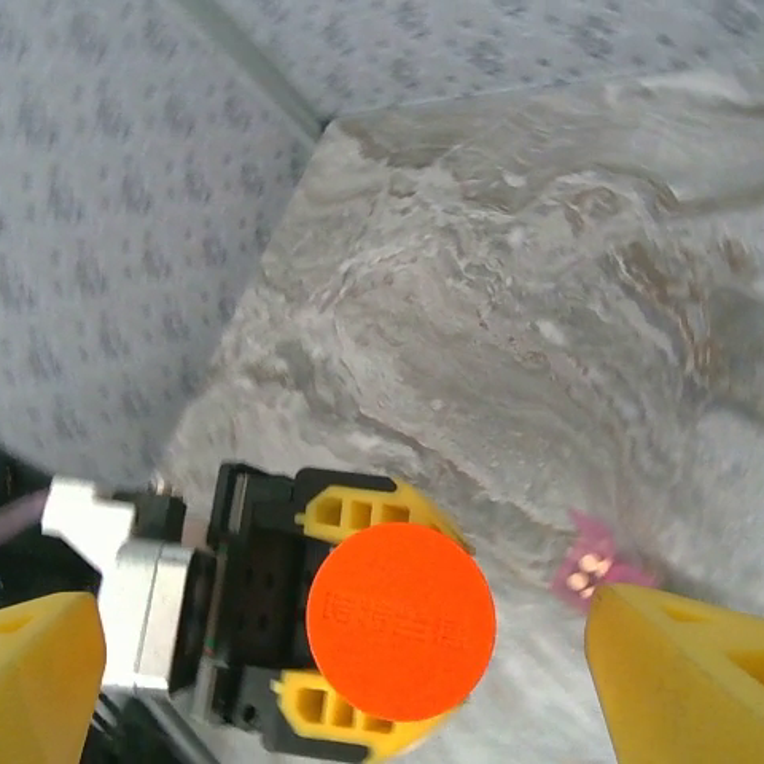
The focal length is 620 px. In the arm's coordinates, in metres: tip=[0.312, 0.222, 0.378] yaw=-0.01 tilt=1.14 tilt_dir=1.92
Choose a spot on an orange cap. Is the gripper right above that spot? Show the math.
Orange cap: at (401, 605)
Spot straight below the gripper: (750, 731)
Gap right in the image ~ -0.030 m
Gap up in the image ~ 0.018 m
Image right, in the arm's axes = (cos(yaw), sin(yaw)) = (cos(-0.01), sin(-0.01)) = (1.000, -0.010)
Image up, in the arm's axes = (-sin(yaw), cos(yaw)) = (0.010, 1.000)
Move = gap right * image right + gap up * image up = -0.030 * (1.000, -0.010) + 0.018 * (0.010, 1.000) = (-0.030, 0.018) m
New position = tip + move = (0.312, 0.222) + (-0.030, 0.018) = (0.282, 0.240) m
Length of the move = sqrt((-0.030)**2 + 0.018**2) = 0.035 m
Lined up (within 0.02 m)? 0.035 >= 0.02, so no
